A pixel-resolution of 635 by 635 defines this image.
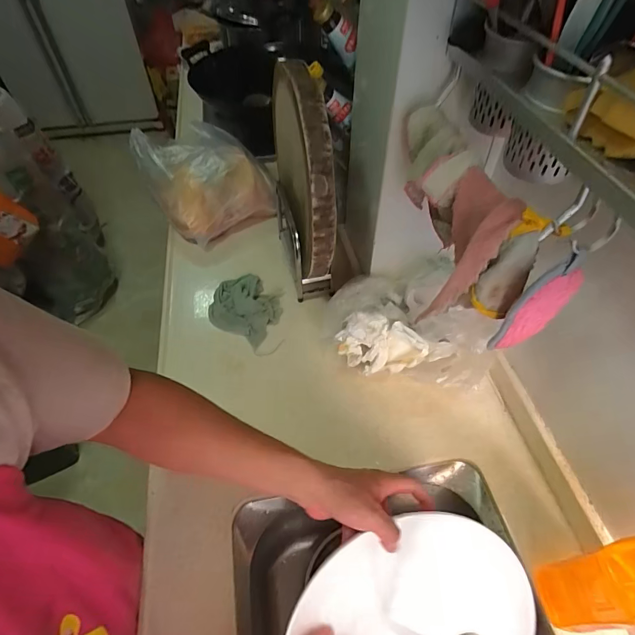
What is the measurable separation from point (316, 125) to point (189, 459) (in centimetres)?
46.9

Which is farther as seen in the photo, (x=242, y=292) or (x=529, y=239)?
(x=242, y=292)

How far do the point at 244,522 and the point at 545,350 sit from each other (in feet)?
1.722

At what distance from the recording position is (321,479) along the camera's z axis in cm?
41.2

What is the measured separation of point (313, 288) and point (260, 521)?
443 millimetres

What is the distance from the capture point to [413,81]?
21.42 inches

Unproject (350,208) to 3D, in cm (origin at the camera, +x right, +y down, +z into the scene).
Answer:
(9.0, -29.7, 107.6)

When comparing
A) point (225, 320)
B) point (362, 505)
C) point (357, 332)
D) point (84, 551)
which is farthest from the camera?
point (225, 320)

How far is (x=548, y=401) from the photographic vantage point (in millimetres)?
630

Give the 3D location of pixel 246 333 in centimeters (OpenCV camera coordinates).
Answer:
(-14.2, 3.2, 79.5)

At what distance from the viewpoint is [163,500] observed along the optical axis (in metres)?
0.588

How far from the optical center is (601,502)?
22.75 inches

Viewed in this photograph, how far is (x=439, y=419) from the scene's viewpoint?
2.161 feet

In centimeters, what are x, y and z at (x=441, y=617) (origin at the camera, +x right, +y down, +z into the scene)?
(14.0, 33.9, 44.6)

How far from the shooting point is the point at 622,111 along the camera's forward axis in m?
0.272

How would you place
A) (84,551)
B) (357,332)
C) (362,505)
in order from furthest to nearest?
(357,332) > (362,505) > (84,551)

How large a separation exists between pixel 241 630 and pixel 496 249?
0.555 m

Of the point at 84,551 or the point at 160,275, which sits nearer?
the point at 84,551

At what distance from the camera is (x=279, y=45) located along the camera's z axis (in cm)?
116.8

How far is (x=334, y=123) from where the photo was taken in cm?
81.1

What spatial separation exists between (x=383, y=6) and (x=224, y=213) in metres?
0.520

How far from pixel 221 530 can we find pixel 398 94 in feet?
2.238

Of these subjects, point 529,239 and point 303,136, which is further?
point 303,136
